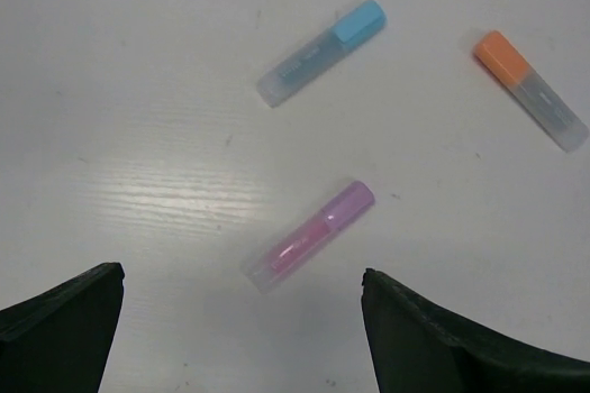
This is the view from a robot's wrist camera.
Edge to edge, the light blue cap at (355, 27) spans 2.5 centimeters.
Judging from the image, the light blue cap at (355, 27) is about 4.2 centimeters long.
Looking through the camera, the light blue cap at (355, 27) is about 34.4 centimeters away.
